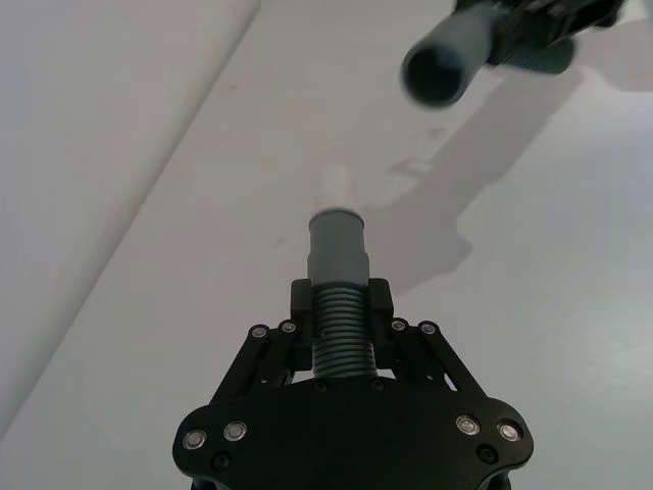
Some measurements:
Input: How long would a straight line from the point at (101, 440) to the cuff near (337, 245) be in centimetres?
Output: The 3D distance between the point at (101, 440) and the cuff near (337, 245) comes to 20 centimetres.
Input: How long would a straight line from the point at (501, 271) to the point at (532, 79) be in centimetres?
Output: The 3D distance between the point at (501, 271) and the point at (532, 79) comes to 25 centimetres.
Input: How long would a straight line from the point at (42, 183) to the point at (460, 401) be in centimetres?
Output: The 3D distance between the point at (42, 183) and the point at (460, 401) comes to 37 centimetres.
Input: How long would a straight line from the point at (234, 436) to the point at (105, 353) be in centimetres?
Output: The 3D distance between the point at (234, 436) and the point at (105, 353) comes to 23 centimetres.
Input: What's the camera-distance offset of the point at (105, 353) beyond the cuff near (337, 245) in centimetres?
Output: The point at (105, 353) sits deeper in the scene than the cuff near (337, 245), by 12 centimetres.
Input: What distance separates the point at (532, 79) from the camera in centimetres?
Output: The camera's distance to the point at (532, 79) comes out to 42 centimetres.
